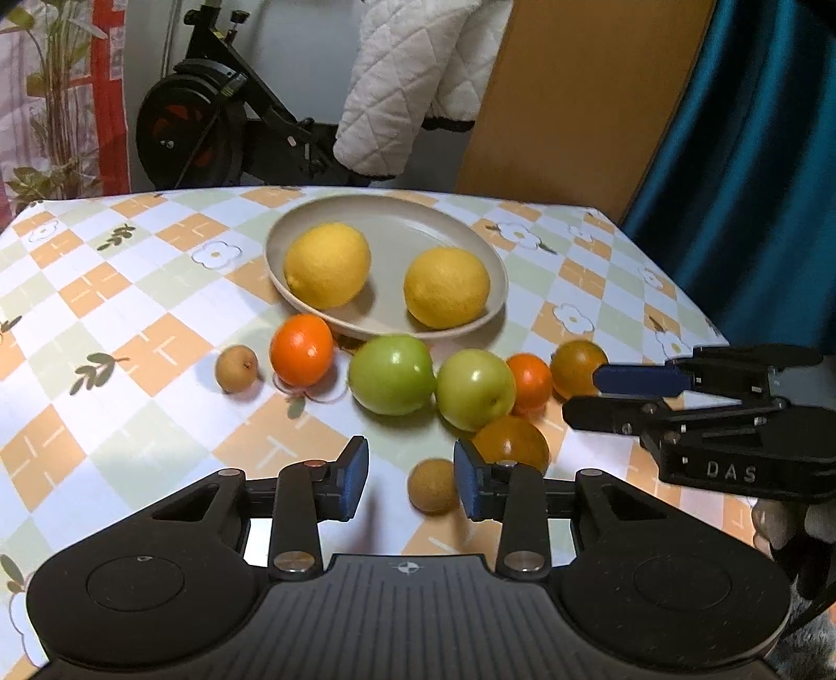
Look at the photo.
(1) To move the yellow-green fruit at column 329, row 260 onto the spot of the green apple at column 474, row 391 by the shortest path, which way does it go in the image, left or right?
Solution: right
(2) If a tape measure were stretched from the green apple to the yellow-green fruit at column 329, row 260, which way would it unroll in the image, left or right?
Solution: left
